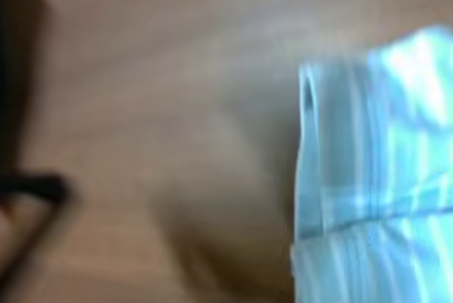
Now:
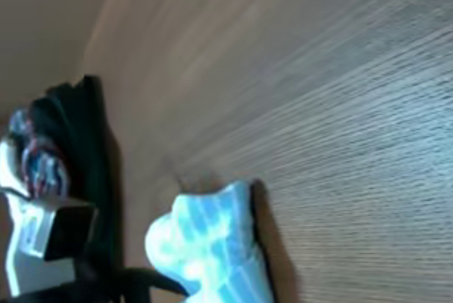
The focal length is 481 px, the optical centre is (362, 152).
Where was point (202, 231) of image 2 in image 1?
out of view
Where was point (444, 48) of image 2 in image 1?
out of view
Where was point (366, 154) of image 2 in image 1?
out of view
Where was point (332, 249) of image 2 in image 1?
out of view
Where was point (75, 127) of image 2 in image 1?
out of view
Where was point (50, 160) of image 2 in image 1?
out of view
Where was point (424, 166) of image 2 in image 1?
out of view
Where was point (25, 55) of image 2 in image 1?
out of view
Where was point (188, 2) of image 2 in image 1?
out of view
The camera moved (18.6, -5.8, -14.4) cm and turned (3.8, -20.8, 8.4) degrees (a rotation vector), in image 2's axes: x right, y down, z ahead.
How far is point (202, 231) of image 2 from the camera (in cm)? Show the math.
Same point in image 1: out of view, so can't triangulate
Estimated depth ≈ 29.0 cm
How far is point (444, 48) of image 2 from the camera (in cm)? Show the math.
Same point in image 1: out of view, so can't triangulate
Estimated depth ≈ 17.5 cm
